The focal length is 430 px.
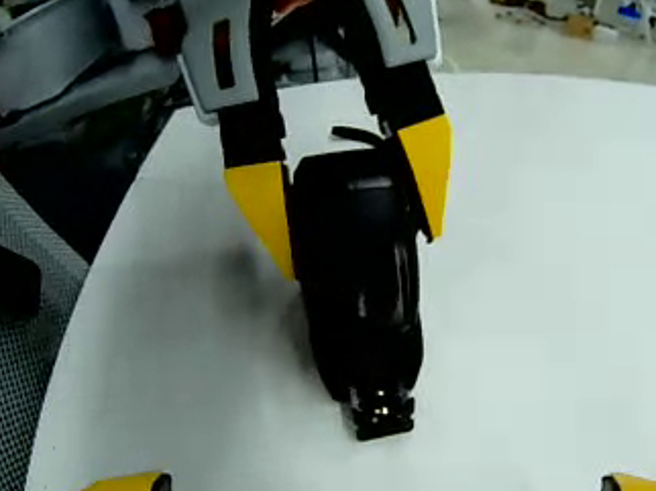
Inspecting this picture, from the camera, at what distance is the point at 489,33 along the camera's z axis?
2.926m

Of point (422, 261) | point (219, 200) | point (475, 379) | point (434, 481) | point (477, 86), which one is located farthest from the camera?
point (477, 86)

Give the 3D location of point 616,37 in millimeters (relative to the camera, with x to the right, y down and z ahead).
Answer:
(2538, -1968, 2956)

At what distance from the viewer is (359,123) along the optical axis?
0.400 metres

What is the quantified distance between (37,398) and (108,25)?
111.2 cm

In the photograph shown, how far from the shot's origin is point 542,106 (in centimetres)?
39.9

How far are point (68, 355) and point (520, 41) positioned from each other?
3.405 m

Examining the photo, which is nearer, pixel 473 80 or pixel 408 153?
pixel 408 153

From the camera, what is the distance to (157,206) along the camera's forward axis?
0.321 metres

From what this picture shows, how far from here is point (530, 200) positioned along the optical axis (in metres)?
0.272

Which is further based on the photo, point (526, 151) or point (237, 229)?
point (526, 151)

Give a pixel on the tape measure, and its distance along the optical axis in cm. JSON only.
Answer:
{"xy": [359, 282], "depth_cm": 14.7}

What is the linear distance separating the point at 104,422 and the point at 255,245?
141 millimetres

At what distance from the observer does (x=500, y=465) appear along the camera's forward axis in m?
0.145

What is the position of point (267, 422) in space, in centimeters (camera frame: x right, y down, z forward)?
(-2.8, 7.7, 17.6)

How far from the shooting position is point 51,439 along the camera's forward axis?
173 mm

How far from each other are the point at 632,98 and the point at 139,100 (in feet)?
3.129

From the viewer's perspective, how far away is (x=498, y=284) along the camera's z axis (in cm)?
21.8
